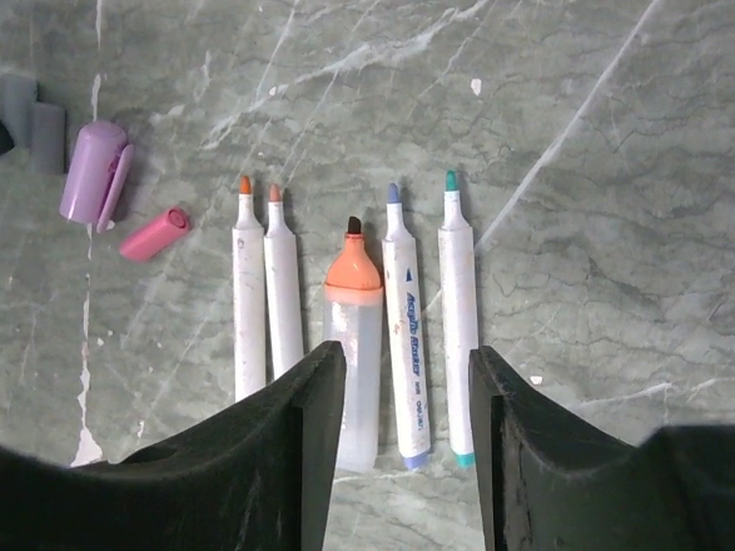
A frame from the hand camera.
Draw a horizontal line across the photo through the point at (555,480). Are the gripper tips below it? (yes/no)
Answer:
No.
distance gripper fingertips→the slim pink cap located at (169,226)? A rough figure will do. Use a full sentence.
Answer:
Measured at the fingertips, my distance to the slim pink cap located at (169,226) is 13 cm.
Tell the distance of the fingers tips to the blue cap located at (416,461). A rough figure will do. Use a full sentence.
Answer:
The separation between the fingertips and the blue cap located at (416,461) measures 9 cm.
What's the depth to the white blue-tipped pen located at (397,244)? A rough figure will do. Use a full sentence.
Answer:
The range from the camera to the white blue-tipped pen located at (397,244) is 20 cm.
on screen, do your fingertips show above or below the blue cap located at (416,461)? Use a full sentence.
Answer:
The fingertips appear above the blue cap located at (416,461) in the picture.
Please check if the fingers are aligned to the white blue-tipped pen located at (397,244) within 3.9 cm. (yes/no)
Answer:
Yes.
